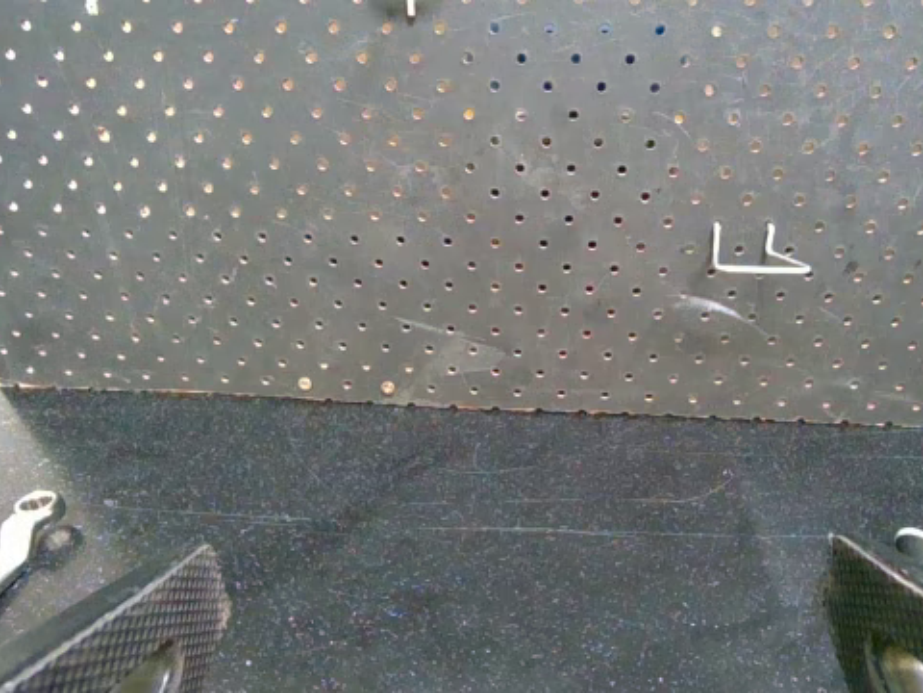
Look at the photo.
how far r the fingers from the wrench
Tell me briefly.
My estimate: 0.323 metres.
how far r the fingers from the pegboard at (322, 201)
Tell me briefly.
My estimate: 0.281 metres.
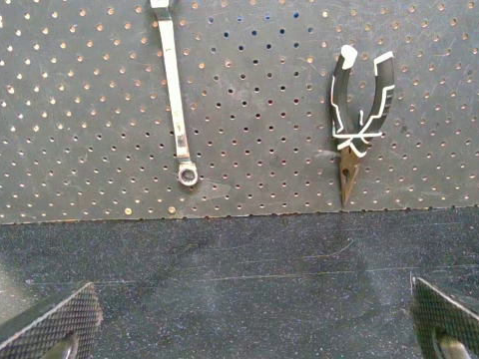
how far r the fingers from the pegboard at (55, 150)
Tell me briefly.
My estimate: 0.335 metres.
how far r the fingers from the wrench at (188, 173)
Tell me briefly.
My estimate: 0.273 metres.
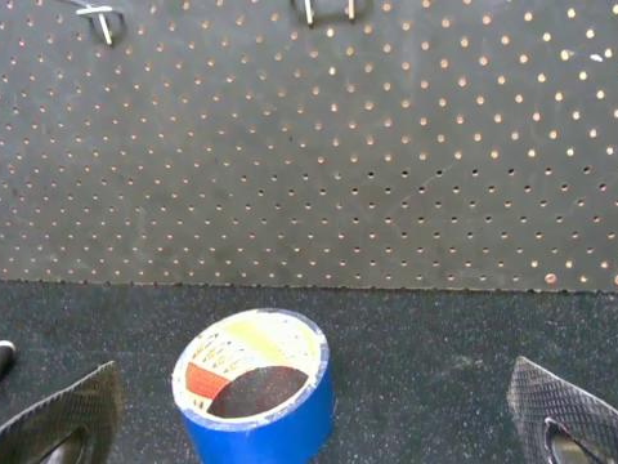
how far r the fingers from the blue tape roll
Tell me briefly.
My estimate: 0.135 metres.
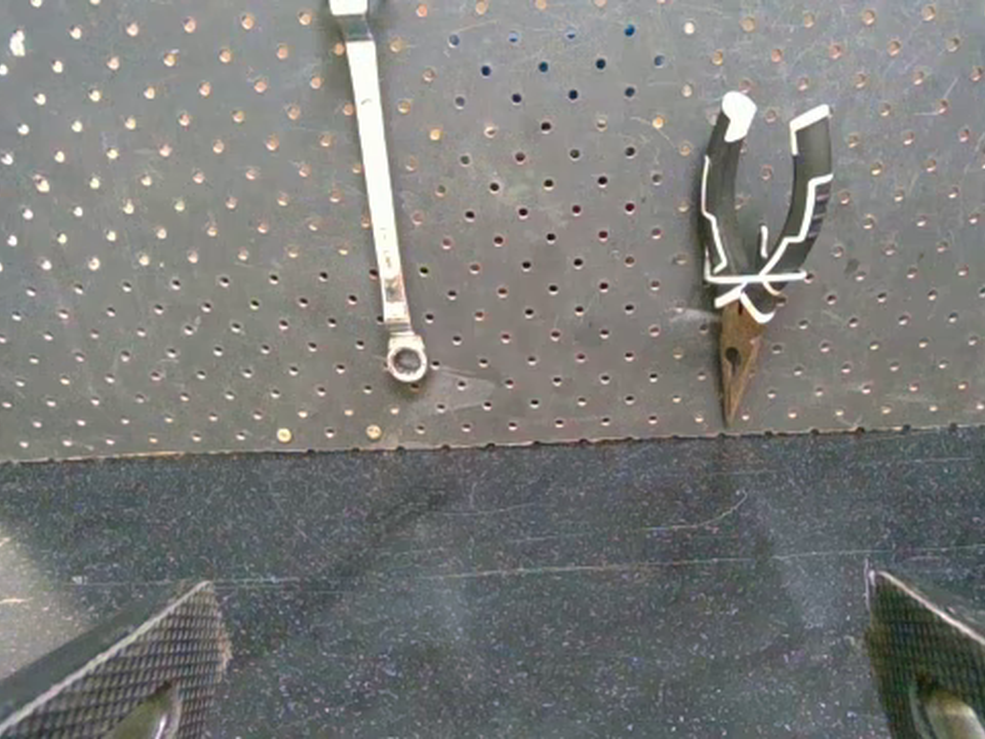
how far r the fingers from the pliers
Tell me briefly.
My estimate: 0.270 metres.
